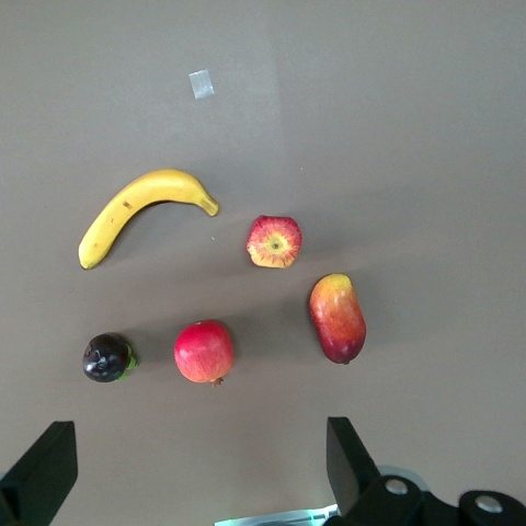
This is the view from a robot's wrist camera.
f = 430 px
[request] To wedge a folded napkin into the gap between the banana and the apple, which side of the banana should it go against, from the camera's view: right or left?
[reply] Right.
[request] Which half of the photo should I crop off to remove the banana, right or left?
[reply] Left.
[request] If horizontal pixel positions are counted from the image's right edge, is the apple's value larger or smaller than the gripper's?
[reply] Smaller.
